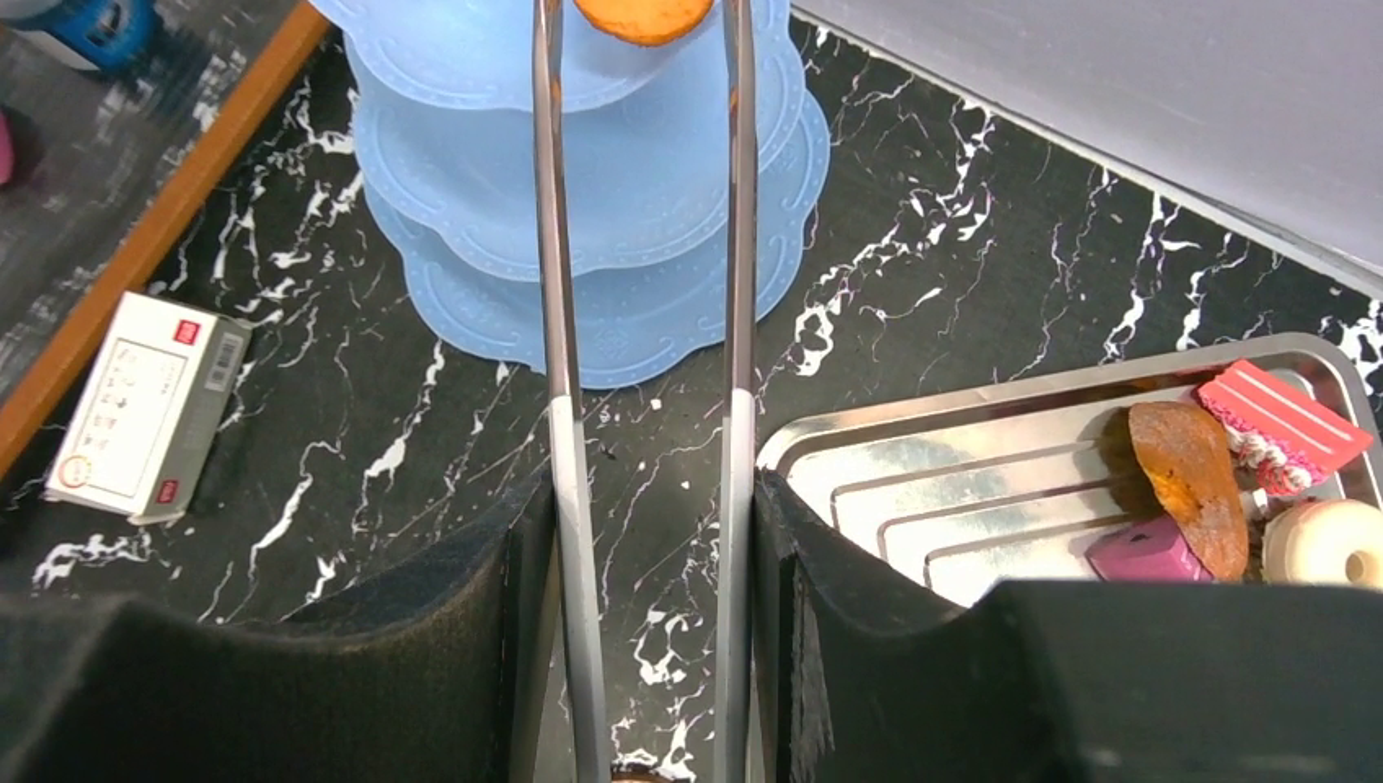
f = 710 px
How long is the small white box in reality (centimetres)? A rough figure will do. 11
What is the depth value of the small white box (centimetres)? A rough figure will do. 37
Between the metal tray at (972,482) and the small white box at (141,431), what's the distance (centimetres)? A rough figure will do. 45
